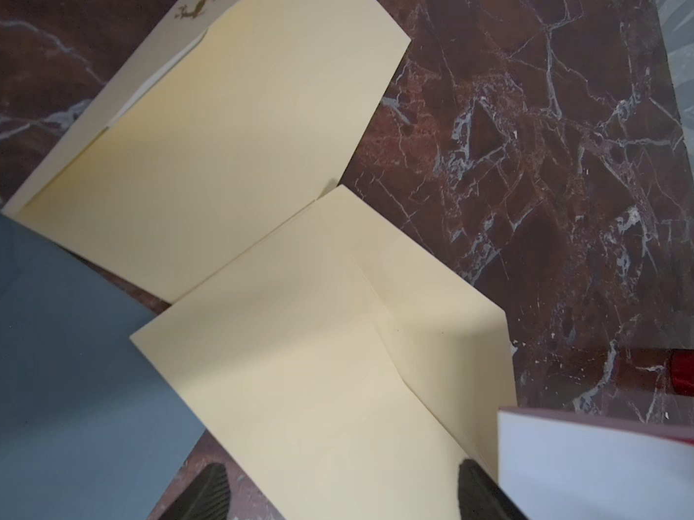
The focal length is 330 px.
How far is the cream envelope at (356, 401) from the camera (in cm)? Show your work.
Actual size ≈ 17.7 cm
Edge pixels: (258, 486), (481, 295)
Size in pixels = √((481 - 258)² + (486 - 295)²) = 294 px
Depth = focal length · actual size / size in pixels = 330 · 17.7 / 294 = 19.9 cm
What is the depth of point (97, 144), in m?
0.14
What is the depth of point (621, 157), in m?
0.35
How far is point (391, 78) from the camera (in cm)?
22.0
